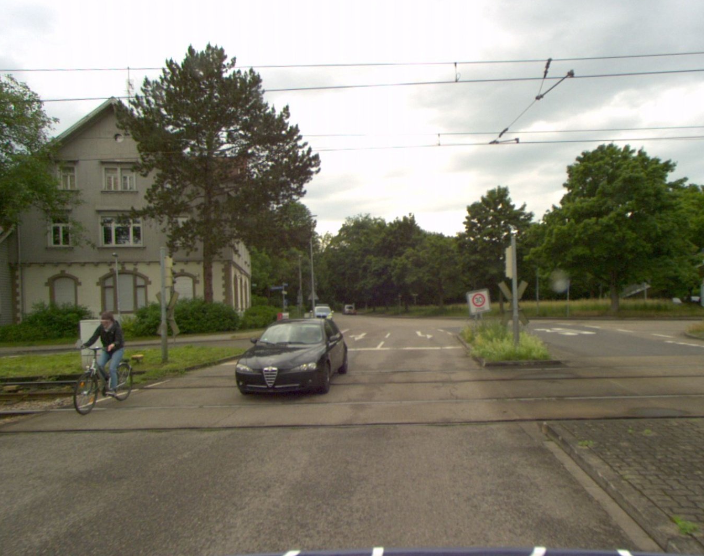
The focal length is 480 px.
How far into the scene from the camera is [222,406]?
29.2 ft

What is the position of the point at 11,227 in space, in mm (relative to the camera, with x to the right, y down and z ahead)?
(-18430, -2678, 27551)

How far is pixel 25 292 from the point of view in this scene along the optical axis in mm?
31153

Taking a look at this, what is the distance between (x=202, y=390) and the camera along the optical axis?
10.6 meters

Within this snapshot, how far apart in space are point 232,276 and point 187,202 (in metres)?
5.83

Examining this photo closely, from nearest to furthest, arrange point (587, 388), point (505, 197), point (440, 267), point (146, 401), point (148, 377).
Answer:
point (587, 388) → point (146, 401) → point (148, 377) → point (505, 197) → point (440, 267)

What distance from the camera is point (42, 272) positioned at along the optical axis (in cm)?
3135

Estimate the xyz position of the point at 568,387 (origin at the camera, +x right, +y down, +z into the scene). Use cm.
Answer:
(362, 182, 761)

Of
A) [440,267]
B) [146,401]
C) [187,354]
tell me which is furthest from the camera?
[440,267]

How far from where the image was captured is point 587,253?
119ft

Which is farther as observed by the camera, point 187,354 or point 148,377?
point 187,354

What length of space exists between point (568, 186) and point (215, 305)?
2800 cm

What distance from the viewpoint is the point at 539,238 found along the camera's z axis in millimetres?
41456

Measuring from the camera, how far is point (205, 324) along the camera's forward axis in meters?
28.3

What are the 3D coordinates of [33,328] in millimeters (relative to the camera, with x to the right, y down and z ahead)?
(-16897, 2789, 26526)

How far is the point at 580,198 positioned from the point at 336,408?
32.1 metres

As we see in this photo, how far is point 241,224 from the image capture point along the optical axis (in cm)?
2607

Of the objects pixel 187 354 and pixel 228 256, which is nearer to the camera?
pixel 187 354

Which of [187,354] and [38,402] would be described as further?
[187,354]

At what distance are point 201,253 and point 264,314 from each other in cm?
607

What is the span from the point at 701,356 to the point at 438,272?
42.7 m

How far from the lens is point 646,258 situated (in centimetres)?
3473

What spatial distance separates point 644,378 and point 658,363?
2.22 meters
